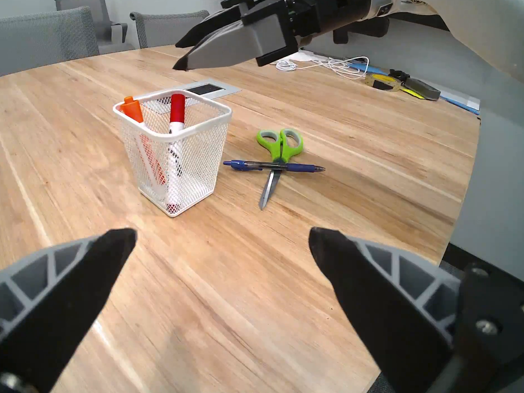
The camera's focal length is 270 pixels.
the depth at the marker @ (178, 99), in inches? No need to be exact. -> 12 inches
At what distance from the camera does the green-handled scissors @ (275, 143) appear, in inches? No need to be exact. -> 17 inches
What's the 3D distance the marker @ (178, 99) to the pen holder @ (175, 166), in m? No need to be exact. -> 0.10 meters
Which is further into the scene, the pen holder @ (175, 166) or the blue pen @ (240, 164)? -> the blue pen
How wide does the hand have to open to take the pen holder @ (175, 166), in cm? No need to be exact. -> 11 centimeters
